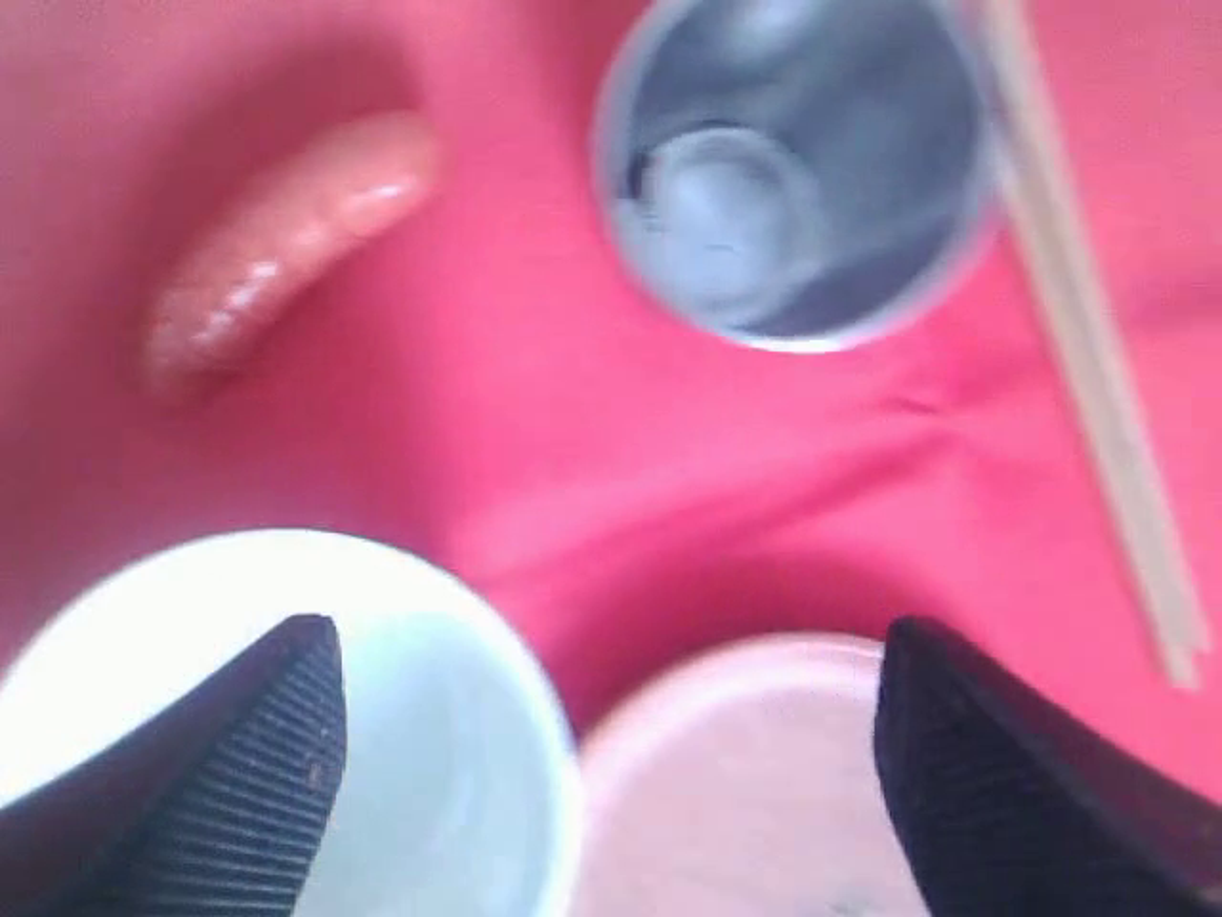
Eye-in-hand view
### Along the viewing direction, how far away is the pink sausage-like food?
22.6 cm

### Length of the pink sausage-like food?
9.2 cm

